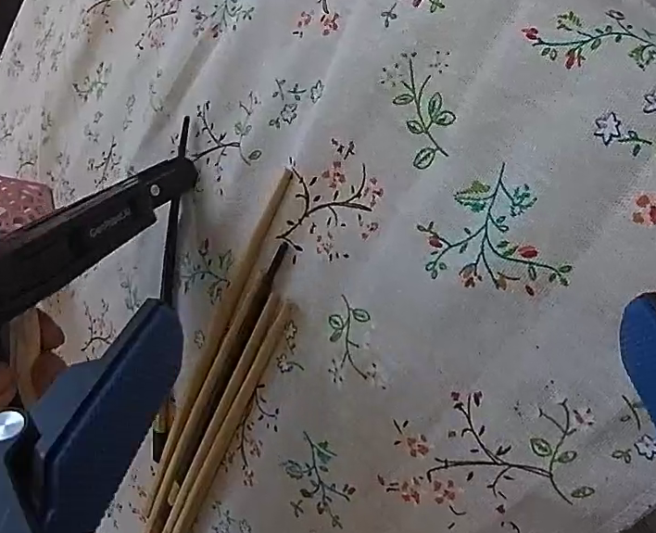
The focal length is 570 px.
lens-to-point x=133, y=71 distance	0.355 m
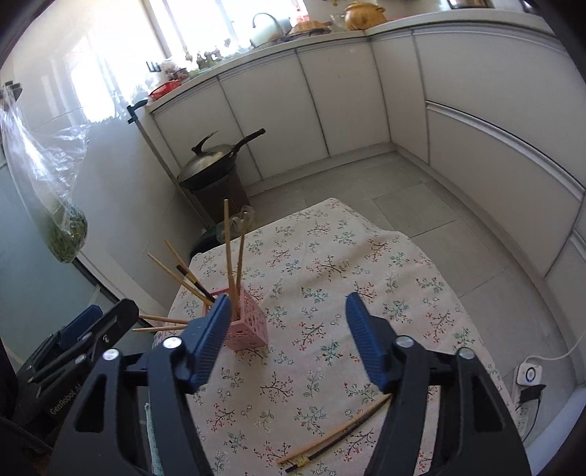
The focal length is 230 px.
lens-to-point x=154, y=334 distance	0.499 m
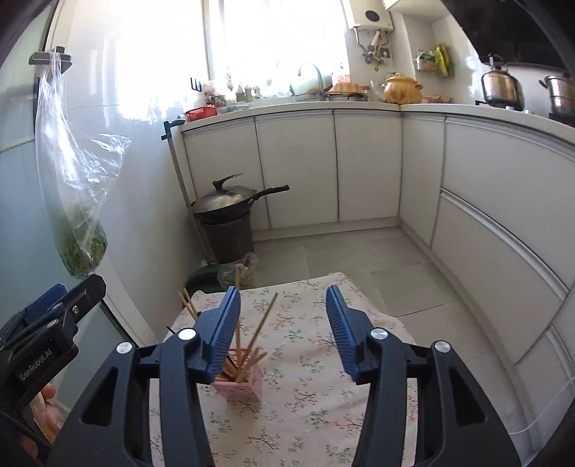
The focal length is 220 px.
lens-to-point x=211, y=271 distance	0.994 m
